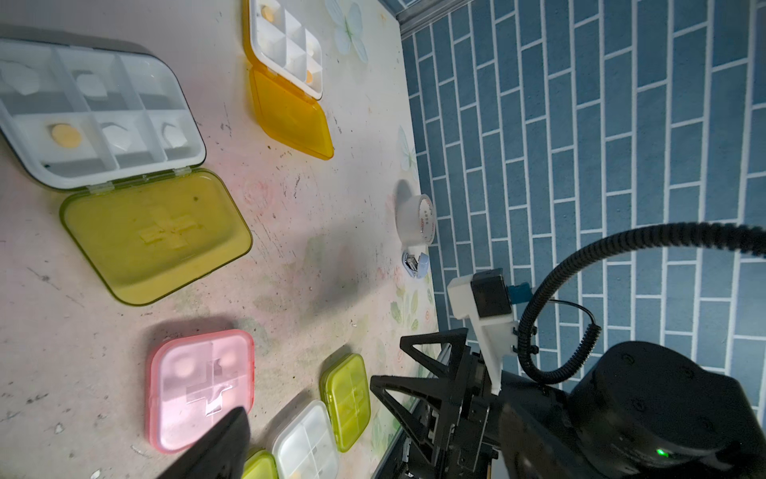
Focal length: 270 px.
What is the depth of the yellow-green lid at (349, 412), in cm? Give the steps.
True span ≈ 10.0 cm
Opposite edges: (339, 362), (355, 442)
Span in pixels = √((355 − 339)² + (442 − 362)²) = 82 px
Depth = focal length × true span ÷ span in pixels = 270 × 10.0 ÷ 82 = 32.9 cm
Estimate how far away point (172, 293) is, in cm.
19.8
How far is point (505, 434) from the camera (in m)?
0.087
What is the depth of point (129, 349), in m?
0.176
